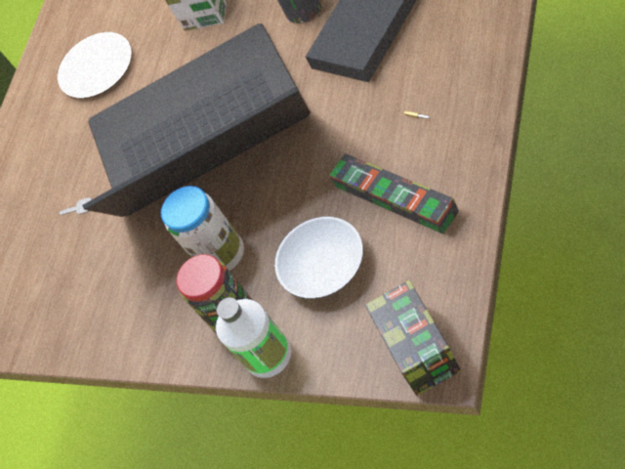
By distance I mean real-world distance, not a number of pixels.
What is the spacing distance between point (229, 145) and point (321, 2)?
36.3cm

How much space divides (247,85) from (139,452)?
94.6 cm

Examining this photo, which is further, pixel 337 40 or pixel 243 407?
pixel 243 407

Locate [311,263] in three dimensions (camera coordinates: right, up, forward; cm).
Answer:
(-0.2, -4.2, 158.9)

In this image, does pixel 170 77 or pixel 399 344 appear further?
pixel 170 77

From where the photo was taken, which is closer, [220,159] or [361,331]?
[361,331]

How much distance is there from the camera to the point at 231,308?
1419mm

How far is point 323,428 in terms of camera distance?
2245mm

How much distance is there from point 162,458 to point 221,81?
2.972ft

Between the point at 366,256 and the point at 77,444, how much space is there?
112.7 cm

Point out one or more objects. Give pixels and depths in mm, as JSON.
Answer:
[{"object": "jar", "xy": [208, 286], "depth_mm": 1475}, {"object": "bottle", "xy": [252, 337], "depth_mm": 1435}]

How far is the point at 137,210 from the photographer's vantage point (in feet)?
5.746

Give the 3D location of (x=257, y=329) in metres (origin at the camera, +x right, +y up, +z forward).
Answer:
(-0.072, -0.125, 1.437)

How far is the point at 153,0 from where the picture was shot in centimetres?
200.1

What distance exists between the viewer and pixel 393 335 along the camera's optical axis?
1.404 m

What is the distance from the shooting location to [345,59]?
1728 mm

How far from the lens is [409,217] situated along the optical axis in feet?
5.140

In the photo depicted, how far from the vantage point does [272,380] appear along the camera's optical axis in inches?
59.66
